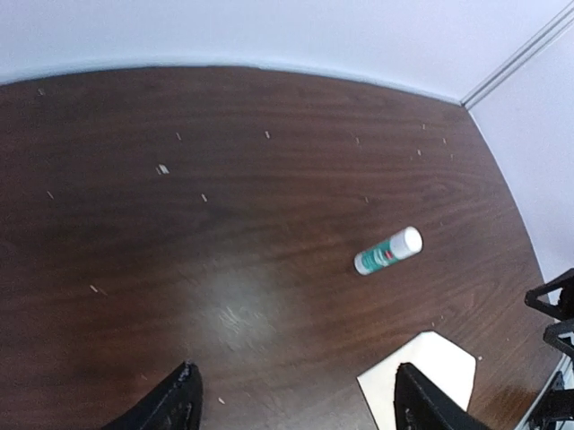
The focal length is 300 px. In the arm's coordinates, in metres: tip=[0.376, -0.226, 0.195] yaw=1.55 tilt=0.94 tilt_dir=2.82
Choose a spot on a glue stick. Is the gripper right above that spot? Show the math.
Glue stick: pixel (405, 244)
Going straight down, the gripper lands at: (219, 366)
Gap right in the picture ≈ 0.153 m
Gap up in the picture ≈ 0.112 m
Picture right, in the arm's axes = (cos(yaw), sin(yaw)) = (cos(1.55), sin(1.55)) = (0.021, 1.000)
Picture up, in the arm's axes = (-sin(yaw), cos(yaw)) = (-1.000, 0.021)
Move = gap right × picture right + gap up × picture up = 0.153 × (0.021, 1.000) + 0.112 × (-1.000, 0.021) = (-0.109, 0.155) m
New position = tip + move = (0.376, -0.226) + (-0.109, 0.155) = (0.267, -0.071) m
Length of the move = √((-0.109)² + 0.155²) = 0.189 m
Lined up (within 0.02 m)? 0.189 ≥ 0.02, so no
